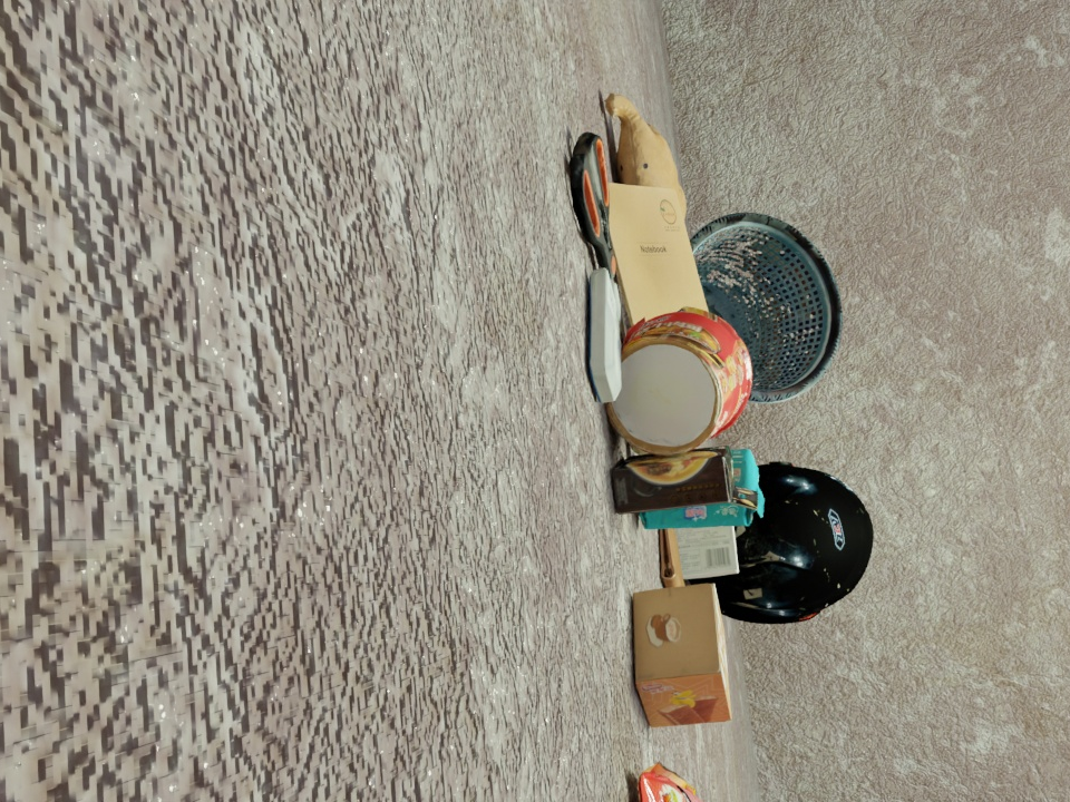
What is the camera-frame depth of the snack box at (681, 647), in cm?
93.6
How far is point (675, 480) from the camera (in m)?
0.93
